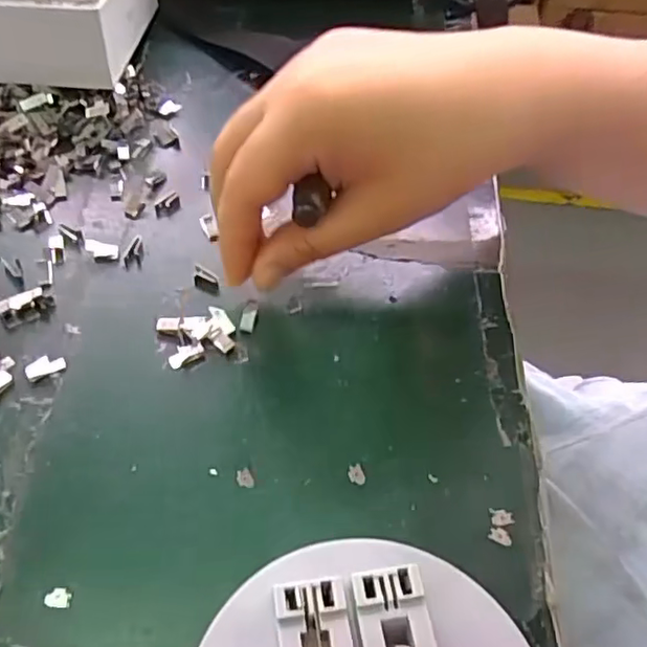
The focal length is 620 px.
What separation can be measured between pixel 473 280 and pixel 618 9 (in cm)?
147.6

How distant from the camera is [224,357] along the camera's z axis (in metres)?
0.253

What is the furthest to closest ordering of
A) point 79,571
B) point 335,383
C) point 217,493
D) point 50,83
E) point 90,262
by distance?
1. point 50,83
2. point 90,262
3. point 335,383
4. point 217,493
5. point 79,571

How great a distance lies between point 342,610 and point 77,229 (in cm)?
20.4

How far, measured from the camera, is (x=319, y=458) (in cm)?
23.0

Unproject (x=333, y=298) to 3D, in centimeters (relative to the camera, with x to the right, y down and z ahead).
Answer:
(0.4, -1.1, 27.7)

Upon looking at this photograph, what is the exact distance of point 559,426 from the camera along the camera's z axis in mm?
373

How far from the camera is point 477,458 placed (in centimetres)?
23.4

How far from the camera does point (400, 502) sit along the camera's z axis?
0.222 metres

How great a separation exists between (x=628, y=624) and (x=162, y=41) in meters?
0.403

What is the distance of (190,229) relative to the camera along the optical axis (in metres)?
0.294

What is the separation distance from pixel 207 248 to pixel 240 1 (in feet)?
0.739

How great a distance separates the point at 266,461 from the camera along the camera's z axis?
227mm

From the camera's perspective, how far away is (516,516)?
22.2 cm

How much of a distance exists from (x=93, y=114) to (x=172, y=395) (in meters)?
0.186

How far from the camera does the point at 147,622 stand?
0.629 ft

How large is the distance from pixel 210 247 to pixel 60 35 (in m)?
0.138

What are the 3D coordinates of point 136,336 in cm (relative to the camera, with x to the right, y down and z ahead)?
(-7.8, 0.6, 25.5)

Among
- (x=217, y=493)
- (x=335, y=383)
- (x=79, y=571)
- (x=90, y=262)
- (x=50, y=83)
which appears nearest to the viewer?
(x=79, y=571)

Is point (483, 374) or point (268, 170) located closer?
point (268, 170)

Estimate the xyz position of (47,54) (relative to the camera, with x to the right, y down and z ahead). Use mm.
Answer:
(-143, -138, 320)

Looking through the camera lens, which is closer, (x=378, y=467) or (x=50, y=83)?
(x=378, y=467)
